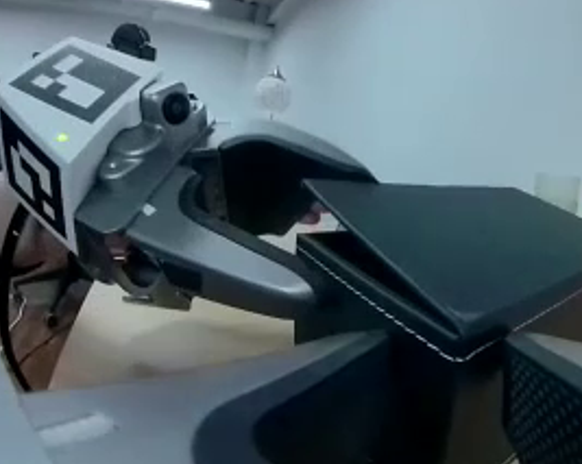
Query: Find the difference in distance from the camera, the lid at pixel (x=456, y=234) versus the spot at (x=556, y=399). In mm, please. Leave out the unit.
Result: 77
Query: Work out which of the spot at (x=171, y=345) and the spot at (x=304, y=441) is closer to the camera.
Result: spot at (x=304, y=441)
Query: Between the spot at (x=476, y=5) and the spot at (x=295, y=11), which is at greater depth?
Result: spot at (x=295, y=11)
